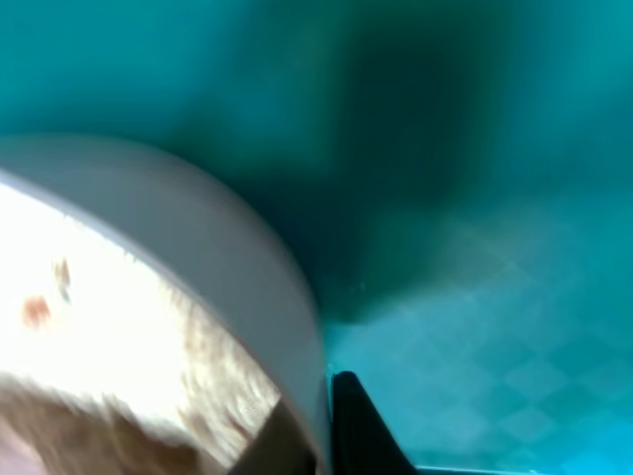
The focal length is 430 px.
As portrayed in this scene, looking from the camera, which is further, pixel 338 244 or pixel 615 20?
pixel 338 244

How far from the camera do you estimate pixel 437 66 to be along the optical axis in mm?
76

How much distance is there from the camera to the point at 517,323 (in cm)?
9.9

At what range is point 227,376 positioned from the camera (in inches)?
4.17

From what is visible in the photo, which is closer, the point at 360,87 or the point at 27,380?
the point at 360,87

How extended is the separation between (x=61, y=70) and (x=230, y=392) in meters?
0.08

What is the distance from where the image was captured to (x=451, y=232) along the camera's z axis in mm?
91

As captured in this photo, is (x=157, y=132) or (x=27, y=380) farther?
(x=27, y=380)

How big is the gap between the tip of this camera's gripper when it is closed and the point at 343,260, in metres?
0.03

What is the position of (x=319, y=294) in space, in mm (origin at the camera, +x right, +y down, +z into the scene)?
(1, 14, 105)

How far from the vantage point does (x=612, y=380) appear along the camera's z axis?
10.2 centimetres

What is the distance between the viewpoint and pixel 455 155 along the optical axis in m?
0.08

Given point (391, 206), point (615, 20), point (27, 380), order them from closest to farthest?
point (615, 20) < point (391, 206) < point (27, 380)

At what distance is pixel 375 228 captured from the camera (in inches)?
3.70

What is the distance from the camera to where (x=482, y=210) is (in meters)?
0.09

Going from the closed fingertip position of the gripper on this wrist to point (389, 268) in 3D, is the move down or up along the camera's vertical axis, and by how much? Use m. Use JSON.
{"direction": "up", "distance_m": 0.027}

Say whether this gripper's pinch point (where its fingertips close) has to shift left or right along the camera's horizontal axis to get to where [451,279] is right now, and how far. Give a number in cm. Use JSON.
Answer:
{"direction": "right", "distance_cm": 2.9}

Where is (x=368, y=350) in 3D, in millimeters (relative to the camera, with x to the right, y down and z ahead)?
(14, 29, 111)

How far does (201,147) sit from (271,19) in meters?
0.03

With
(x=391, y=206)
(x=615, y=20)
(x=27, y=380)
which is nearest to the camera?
(x=615, y=20)

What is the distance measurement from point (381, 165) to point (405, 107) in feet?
0.04

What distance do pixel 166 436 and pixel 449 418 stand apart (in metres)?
0.08

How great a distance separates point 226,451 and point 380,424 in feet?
0.22

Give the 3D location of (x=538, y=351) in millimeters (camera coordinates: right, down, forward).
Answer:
(54, 28, 102)

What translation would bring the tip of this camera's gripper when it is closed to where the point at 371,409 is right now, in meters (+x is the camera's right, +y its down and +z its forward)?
(0.008, -0.004, -0.022)

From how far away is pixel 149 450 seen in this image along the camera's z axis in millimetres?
124

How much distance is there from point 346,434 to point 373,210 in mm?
45
